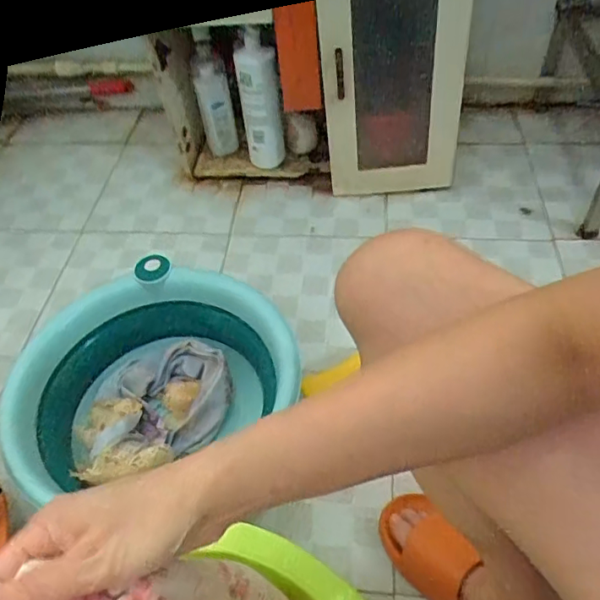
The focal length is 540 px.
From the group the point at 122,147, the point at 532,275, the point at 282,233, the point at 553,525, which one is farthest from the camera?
the point at 122,147

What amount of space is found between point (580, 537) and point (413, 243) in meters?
0.22

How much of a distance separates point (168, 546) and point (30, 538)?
0.07 meters

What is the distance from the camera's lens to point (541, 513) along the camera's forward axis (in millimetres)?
361

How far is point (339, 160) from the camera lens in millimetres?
989

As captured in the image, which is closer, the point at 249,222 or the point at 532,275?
the point at 532,275

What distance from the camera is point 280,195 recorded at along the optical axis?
3.498 feet

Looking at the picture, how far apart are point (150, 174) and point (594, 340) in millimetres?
1054

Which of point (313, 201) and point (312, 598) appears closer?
point (312, 598)

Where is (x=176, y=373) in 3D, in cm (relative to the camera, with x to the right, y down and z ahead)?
(-18.2, 10.8, 78.9)

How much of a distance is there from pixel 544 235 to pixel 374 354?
71.7 cm

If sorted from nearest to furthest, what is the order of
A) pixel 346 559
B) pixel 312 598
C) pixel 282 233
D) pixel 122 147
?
pixel 312 598
pixel 346 559
pixel 282 233
pixel 122 147

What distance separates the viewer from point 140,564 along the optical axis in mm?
264

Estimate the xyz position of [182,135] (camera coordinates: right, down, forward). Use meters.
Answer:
(-0.233, -0.327, 1.070)

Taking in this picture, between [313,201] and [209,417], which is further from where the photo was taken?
[313,201]

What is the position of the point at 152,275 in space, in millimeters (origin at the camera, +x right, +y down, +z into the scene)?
(-214, -36, 779)

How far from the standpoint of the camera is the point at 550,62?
1127mm

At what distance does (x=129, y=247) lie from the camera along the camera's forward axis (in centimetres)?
96.1

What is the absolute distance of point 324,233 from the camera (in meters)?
1.01

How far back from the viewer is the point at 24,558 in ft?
0.91

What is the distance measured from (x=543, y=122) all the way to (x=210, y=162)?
2.599 ft

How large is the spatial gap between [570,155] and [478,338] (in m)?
0.99

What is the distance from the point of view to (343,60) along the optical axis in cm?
85.2
